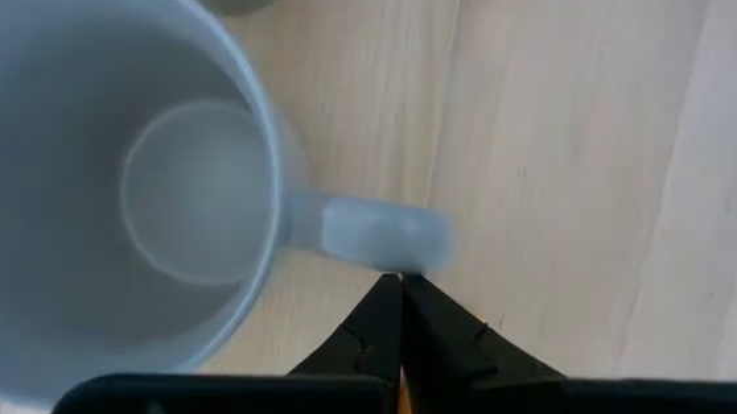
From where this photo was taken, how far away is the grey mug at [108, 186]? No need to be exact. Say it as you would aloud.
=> nineteen centimetres
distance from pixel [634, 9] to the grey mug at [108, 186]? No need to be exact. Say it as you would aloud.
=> twenty-eight centimetres
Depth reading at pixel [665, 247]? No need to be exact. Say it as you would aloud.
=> twenty-three centimetres
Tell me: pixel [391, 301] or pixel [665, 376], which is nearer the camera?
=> pixel [391, 301]
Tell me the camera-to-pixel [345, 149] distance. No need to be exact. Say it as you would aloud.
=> nineteen centimetres
